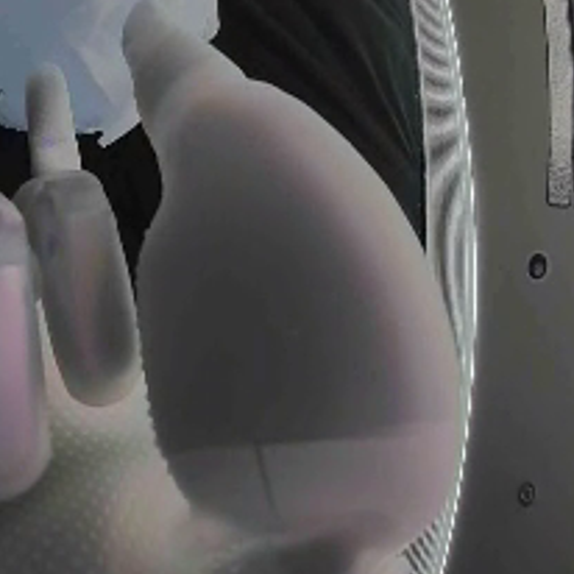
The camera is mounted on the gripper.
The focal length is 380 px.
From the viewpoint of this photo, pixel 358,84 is 135.0 centimetres away.
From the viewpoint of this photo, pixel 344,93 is 128.3 centimetres away.
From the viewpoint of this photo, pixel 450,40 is 163.9 centimetres away.
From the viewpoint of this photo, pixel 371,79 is 142.3 centimetres away.
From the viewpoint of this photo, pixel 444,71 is 164.0 centimetres away.
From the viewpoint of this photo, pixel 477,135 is 149.7 centimetres away.
